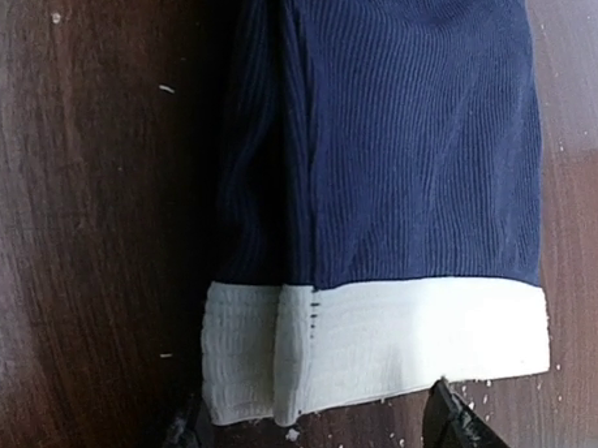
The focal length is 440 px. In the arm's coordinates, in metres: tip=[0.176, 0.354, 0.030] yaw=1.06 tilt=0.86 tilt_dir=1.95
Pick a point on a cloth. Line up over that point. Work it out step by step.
Cloth: at (379, 203)
Spot straight below the gripper: (312, 415)
Error right in the image ≈ 0.028 m
Error up in the image ≈ 0.054 m
Image right, in the arm's axes = (cos(yaw), sin(yaw)) = (cos(1.06), sin(1.06)) = (0.489, 0.872)
Image up, in the arm's axes = (-sin(yaw), cos(yaw)) = (-0.872, 0.489)
Move = error right * image right + error up * image up = 0.028 * (0.489, 0.872) + 0.054 * (-0.872, 0.489) = (-0.033, 0.051) m
Goal = tip + move = (0.176, 0.354) + (-0.033, 0.051) = (0.143, 0.405) m
Distance to move = sqrt((-0.033)^2 + 0.051^2) = 0.061 m
Lined up already (within 0.02 m)? 0.061 >= 0.02, so no
